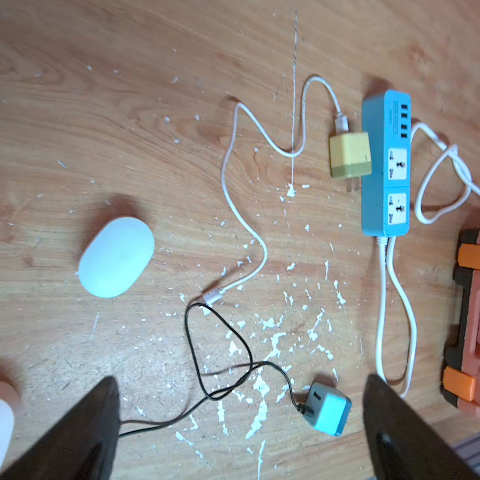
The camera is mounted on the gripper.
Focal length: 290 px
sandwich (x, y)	no sandwich visible
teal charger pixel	[327, 407]
